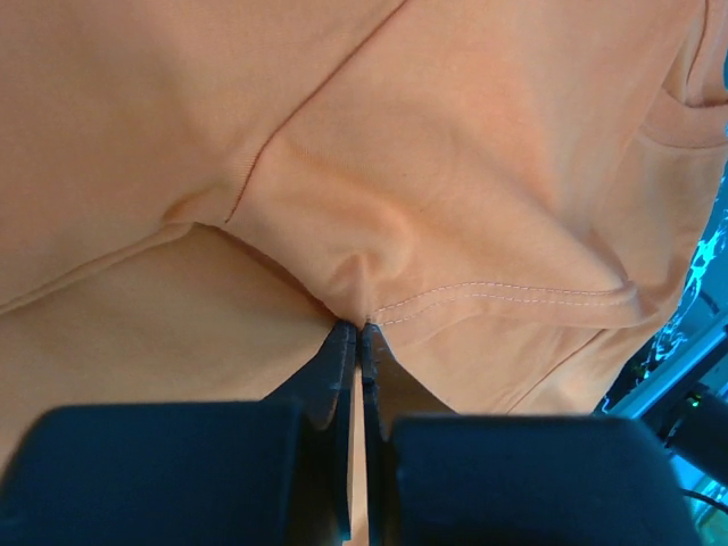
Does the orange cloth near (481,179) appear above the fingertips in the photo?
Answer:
yes
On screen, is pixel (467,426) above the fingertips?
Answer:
no
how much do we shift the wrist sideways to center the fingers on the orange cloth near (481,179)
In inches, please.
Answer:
right: 1.6
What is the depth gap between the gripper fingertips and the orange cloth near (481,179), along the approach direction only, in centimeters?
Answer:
4.1
